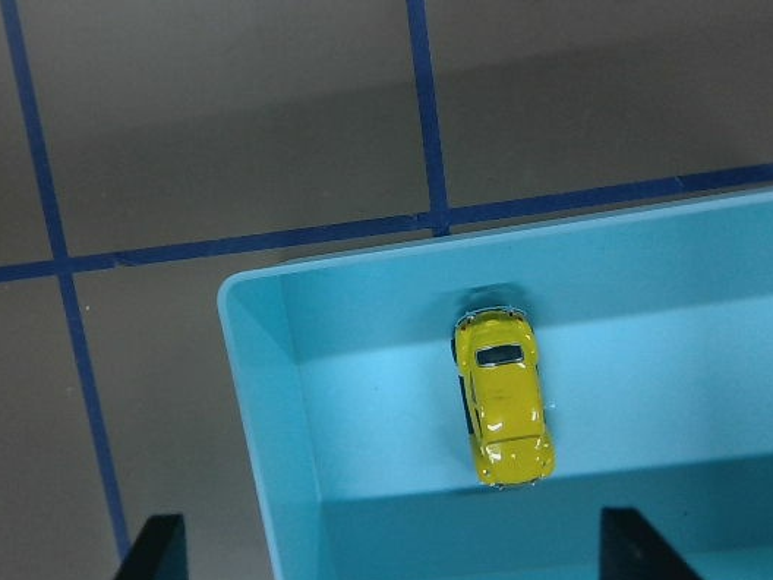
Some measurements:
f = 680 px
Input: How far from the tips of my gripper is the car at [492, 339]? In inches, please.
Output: about 9.4 inches
